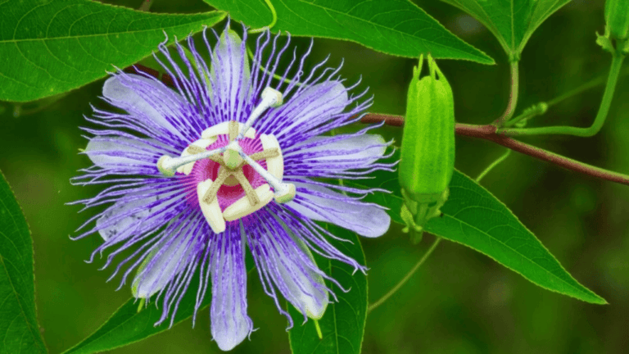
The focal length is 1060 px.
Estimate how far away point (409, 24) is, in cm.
23.4
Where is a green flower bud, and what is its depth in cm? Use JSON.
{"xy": [427, 147], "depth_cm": 21.4}
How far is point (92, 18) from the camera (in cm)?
21.6
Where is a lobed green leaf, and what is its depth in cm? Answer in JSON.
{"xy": [490, 234], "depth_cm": 23.3}
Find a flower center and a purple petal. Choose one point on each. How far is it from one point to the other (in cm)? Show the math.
Flower center: at (233, 170), depth ≈ 22.9 cm
Purple petal: at (229, 292), depth ≈ 22.9 cm
Difference in the image plane ≈ 2.6 cm
Depth difference = 22.9 − 22.9 = 0.0 cm
Distance = √(difference in the image plane² + depth difference²) = √(2.6² + 0.0²) = 2.6 cm
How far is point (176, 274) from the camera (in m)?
0.235
